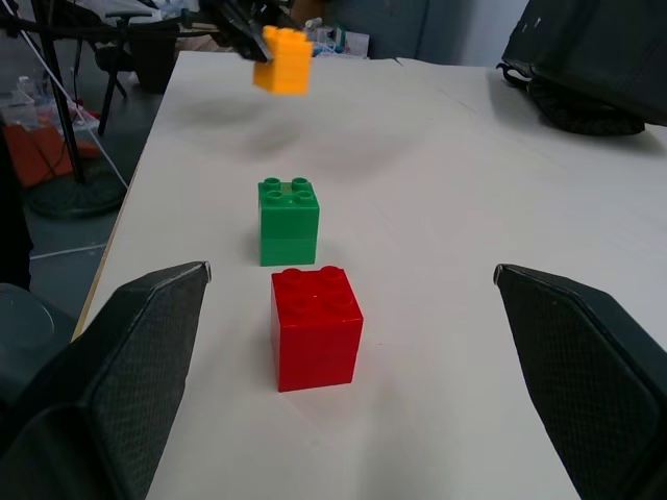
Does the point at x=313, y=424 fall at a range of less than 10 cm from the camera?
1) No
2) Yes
1)
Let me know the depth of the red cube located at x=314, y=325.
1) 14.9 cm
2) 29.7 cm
1)
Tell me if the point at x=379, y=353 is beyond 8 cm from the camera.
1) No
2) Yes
2)
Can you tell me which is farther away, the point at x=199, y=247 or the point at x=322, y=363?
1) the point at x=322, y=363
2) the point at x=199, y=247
2)
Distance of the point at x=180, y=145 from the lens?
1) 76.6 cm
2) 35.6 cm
2)
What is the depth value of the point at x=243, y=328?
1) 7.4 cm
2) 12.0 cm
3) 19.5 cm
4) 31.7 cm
3)
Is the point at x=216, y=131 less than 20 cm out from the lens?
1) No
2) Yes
1)
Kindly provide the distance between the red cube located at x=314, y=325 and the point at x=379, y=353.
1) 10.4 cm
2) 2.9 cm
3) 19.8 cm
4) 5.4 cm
4)
